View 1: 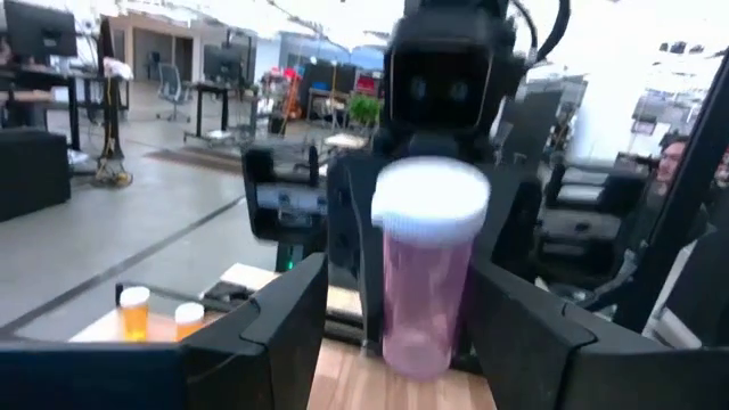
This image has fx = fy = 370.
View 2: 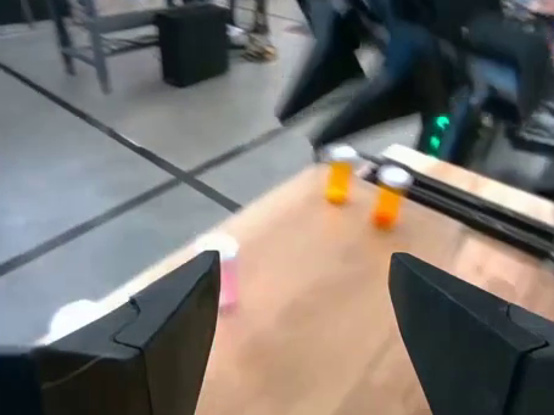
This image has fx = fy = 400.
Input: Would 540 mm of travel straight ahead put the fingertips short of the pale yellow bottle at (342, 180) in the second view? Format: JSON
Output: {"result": false}
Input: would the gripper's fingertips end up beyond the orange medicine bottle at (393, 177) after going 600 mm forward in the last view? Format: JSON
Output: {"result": true}
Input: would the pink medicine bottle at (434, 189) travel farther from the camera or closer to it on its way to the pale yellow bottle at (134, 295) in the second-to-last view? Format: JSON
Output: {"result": "farther"}
